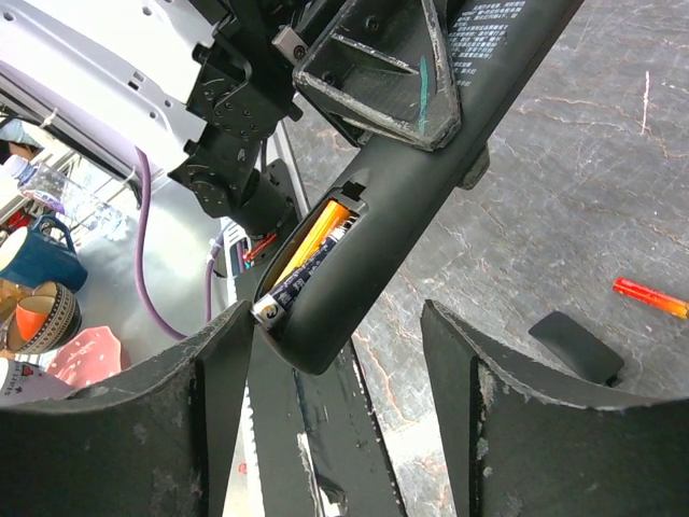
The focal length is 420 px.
Measured in 3D, the distance from point x=490, y=231 to point x=562, y=107 is 6in.
The picture puts point x=396, y=481 at a depth of 12in.
In this image, the depth of point x=489, y=355 is roughly 4in.
The camera is separated from point x=294, y=217 by 19in.
From the lens, point x=562, y=107 is about 15in away.
The distance separating point x=489, y=355 and point x=294, y=217 is roughly 16in.
